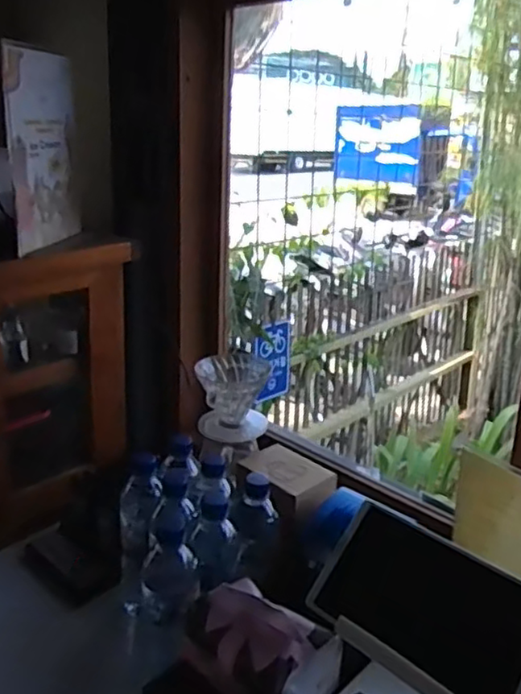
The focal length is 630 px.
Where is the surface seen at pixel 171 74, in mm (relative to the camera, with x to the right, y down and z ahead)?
(-159, -484, 1064)

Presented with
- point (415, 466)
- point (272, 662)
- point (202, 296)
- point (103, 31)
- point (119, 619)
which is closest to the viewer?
point (272, 662)

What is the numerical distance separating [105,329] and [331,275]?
5.834 ft

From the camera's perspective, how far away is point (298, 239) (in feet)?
9.064

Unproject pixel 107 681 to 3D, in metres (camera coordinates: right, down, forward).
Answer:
(-0.190, 0.410, 0.836)

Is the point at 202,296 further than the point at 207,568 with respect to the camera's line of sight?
Yes

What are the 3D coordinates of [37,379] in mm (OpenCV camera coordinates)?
(-356, 48, 1017)

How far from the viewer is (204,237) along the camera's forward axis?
1.156 m

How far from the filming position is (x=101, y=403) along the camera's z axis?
1110 millimetres

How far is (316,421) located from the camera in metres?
2.789

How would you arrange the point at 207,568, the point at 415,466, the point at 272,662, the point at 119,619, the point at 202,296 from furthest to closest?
the point at 415,466 > the point at 202,296 > the point at 119,619 > the point at 207,568 > the point at 272,662

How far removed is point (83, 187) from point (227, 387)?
1.400 feet

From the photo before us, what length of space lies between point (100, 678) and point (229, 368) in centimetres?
43.2

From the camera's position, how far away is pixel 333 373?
2.779 meters

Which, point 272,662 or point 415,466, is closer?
point 272,662

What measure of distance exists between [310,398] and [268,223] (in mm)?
768

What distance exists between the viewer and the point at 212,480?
84.7 centimetres

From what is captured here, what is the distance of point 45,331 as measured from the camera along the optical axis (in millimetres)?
1079

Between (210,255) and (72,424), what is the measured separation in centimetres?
38.6

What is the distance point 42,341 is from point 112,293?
0.157 m

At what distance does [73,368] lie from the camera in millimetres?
1061

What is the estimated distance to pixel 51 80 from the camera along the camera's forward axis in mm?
912

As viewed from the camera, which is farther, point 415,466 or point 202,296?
point 415,466
